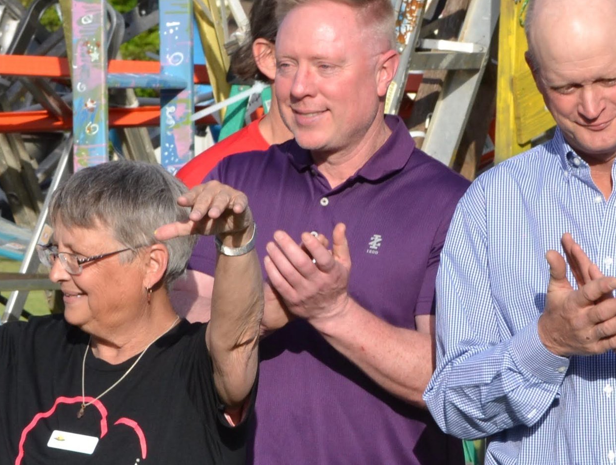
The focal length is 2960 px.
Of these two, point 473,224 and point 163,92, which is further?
point 163,92

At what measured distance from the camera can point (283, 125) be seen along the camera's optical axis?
25.7 ft

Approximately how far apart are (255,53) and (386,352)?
81.8 inches

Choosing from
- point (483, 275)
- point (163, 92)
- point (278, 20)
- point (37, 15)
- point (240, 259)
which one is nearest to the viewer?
point (240, 259)

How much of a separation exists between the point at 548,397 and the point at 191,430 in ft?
2.32

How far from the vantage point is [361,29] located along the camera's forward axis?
6.51 m

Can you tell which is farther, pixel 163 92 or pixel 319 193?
pixel 163 92

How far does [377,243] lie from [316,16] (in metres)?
0.52

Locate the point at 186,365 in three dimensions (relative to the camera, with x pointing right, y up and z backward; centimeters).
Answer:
(-24, -26, -577)

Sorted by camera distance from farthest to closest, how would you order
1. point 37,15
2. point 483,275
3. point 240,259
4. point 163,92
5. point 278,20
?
point 37,15 → point 163,92 → point 278,20 → point 483,275 → point 240,259

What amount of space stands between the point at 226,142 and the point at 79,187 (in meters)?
2.68

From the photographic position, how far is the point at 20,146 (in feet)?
57.7

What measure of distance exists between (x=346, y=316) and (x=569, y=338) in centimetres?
61

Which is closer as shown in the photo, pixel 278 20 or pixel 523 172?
pixel 523 172

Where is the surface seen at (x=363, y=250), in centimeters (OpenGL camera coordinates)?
(12, -4, -646)

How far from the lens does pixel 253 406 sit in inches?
232

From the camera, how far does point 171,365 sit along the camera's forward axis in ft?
19.0

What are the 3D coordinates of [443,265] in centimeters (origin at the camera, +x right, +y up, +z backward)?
(29, -7, -625)

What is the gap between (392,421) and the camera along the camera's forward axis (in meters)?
6.37

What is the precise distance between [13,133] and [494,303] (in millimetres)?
9809

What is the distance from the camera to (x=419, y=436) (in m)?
6.41

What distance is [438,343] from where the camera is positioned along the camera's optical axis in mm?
6162

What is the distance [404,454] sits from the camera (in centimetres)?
635
